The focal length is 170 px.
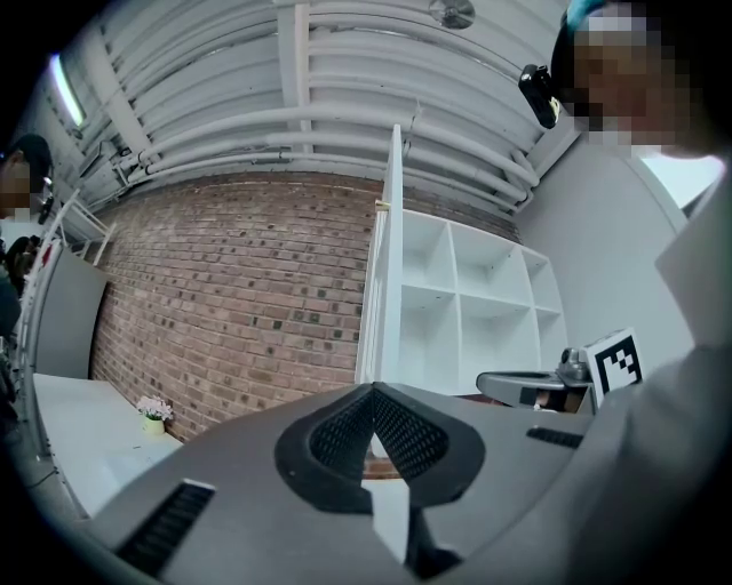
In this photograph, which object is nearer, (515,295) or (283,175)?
(515,295)

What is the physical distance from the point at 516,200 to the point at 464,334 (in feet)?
4.068

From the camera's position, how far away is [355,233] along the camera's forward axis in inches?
36.13

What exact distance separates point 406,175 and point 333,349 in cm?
122.3

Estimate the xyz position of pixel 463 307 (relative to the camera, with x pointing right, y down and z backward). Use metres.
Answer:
(0.388, 0.062, -0.648)

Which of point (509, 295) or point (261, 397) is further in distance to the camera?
point (509, 295)

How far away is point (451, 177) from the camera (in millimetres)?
1039

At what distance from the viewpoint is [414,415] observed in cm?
6.8

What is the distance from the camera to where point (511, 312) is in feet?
2.095

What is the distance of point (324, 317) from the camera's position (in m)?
0.745

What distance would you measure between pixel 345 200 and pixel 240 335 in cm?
94.7

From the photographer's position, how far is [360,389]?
0.101 meters

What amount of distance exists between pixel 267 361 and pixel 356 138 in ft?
4.192

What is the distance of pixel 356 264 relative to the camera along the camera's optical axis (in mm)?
854

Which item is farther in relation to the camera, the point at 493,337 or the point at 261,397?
the point at 493,337

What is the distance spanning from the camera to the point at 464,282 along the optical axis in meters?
0.812

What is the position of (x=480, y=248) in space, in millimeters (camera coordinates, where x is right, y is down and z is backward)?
(546, -215, -736)
